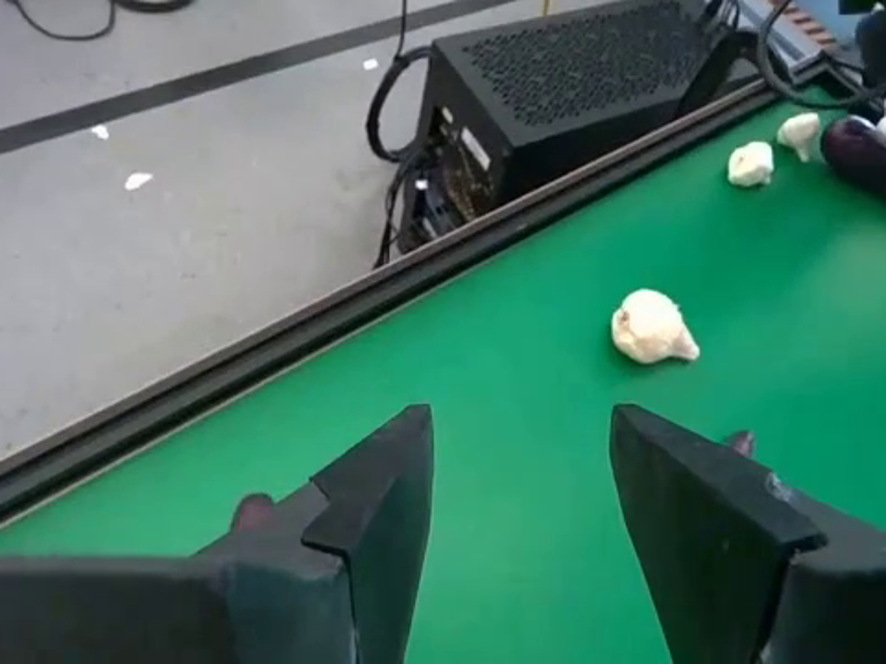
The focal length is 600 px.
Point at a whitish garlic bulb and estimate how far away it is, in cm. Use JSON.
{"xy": [650, 332], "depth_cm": 36.7}
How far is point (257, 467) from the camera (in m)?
0.311
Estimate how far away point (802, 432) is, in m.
0.394
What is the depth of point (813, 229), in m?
0.490
